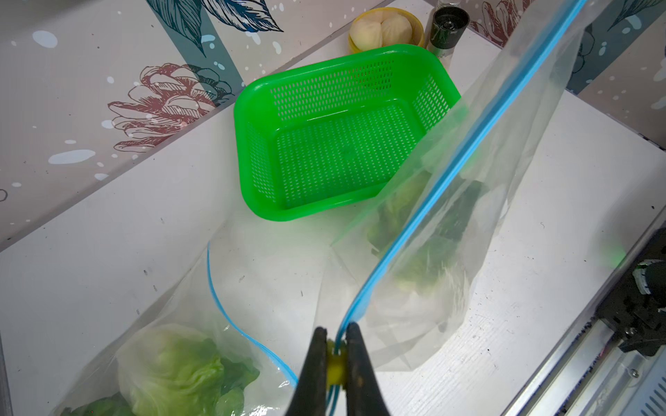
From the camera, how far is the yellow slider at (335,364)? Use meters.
About 0.080 meters.
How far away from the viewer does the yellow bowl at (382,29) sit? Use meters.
About 0.511 meters.
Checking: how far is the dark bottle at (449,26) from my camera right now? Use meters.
About 0.420 meters.
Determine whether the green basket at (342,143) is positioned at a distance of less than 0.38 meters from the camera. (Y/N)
N.
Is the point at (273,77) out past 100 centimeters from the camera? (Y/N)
N.
